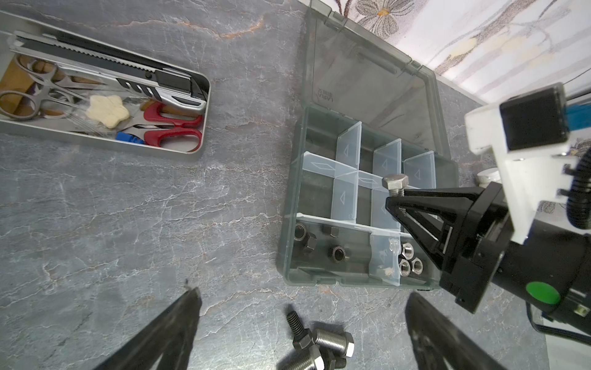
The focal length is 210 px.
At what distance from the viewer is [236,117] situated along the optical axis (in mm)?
258

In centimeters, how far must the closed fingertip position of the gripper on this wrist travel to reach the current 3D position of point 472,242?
14.7

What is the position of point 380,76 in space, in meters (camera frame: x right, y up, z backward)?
(0.146, 0.182, -0.378)

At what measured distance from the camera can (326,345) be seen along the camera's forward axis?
245mm

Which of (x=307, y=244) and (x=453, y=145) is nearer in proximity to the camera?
(x=307, y=244)

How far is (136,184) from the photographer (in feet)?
0.673

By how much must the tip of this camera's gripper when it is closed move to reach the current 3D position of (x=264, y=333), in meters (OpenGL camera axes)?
(-0.041, -0.108, -0.137)

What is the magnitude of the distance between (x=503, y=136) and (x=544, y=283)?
0.303ft

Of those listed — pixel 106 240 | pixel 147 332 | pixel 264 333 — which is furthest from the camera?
pixel 264 333

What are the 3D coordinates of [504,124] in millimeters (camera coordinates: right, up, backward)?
(129, 35, -130)

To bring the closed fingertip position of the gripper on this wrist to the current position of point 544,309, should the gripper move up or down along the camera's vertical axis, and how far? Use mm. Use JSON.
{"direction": "down", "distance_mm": 27}

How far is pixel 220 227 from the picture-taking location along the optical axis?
23.1 cm

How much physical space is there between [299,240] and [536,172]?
21.1 cm

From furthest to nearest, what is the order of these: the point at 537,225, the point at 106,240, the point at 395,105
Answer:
1. the point at 395,105
2. the point at 106,240
3. the point at 537,225

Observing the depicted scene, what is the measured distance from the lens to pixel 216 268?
0.223 meters

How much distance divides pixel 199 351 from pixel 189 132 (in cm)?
20.9

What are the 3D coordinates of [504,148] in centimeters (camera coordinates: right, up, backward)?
(13.1, 2.1, -13.2)

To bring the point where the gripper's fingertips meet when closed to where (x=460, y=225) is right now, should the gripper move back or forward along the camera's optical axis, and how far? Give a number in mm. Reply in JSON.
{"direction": "forward", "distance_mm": 67}

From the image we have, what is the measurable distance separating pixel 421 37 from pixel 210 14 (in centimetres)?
41.3

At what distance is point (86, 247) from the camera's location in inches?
7.20

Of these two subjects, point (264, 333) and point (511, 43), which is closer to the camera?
point (264, 333)

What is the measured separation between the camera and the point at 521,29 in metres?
0.393

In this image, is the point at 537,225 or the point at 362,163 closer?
the point at 537,225

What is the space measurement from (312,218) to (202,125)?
0.513 feet

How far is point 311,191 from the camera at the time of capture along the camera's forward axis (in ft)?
0.930

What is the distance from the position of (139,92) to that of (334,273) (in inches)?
11.44

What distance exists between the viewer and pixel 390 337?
0.300 metres
